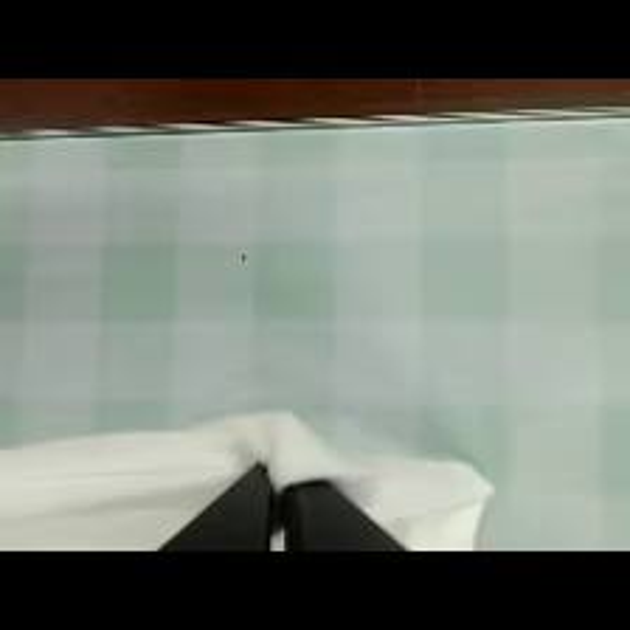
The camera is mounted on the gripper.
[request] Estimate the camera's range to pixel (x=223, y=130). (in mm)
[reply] 320 mm
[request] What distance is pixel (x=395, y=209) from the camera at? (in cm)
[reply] 30.5 cm
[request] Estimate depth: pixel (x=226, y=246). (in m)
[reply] 0.314 m
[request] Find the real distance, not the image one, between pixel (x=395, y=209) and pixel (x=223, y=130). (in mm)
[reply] 94 mm
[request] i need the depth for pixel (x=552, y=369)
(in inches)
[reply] 11.3 in
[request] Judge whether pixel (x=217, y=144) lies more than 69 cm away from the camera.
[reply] no
